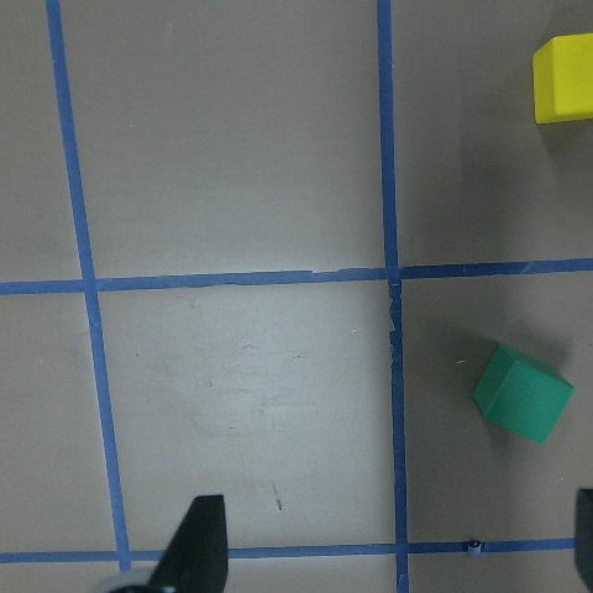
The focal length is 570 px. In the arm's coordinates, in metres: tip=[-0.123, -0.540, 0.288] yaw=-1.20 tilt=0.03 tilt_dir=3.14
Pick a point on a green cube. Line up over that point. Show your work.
Green cube: at (523, 395)
Going straight down, the gripper lands at: (374, 317)
Error right in the picture ≈ 0.106 m
Error up in the picture ≈ -0.051 m
Picture right, in the arm's axes = (cos(yaw), sin(yaw)) = (cos(-1.20), sin(-1.20)) = (0.362, -0.932)
Picture up, in the arm's axes = (-sin(yaw), cos(yaw)) = (0.932, 0.362)
Move = error right × picture right + error up × picture up = 0.106 × (0.362, -0.932) + (-0.051) × (0.932, 0.362) = (-0.009, -0.117) m
New position = tip + move = (-0.123, -0.540) + (-0.009, -0.117) = (-0.132, -0.657) m
Length of the move = √((-0.009)² + (-0.117)²) = 0.117 m
Lined up to begin with (within 0.02 m)? 0.117 ≥ 0.02, so no
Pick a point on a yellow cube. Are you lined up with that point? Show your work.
Yellow cube: at (580, 71)
Going straight down, the gripper lands at: (374, 317)
Error right in the picture ≈ 0.135 m
Error up in the picture ≈ 0.170 m
Picture right, in the arm's axes = (cos(yaw), sin(yaw)) = (cos(-1.20), sin(-1.20)) = (0.362, -0.932)
Picture up, in the arm's axes = (-sin(yaw), cos(yaw)) = (0.932, 0.362)
Move = error right × picture right + error up × picture up = 0.135 × (0.362, -0.932) + 0.170 × (0.932, 0.362) = (0.207, -0.064) m
New position = tip + move = (-0.123, -0.540) + (0.207, -0.064) = (0.084, -0.604) m
Length of the move = √(0.207² + (-0.064)²) = 0.217 m
Lined up (within 0.02 m)? 0.217 ≥ 0.02, so no
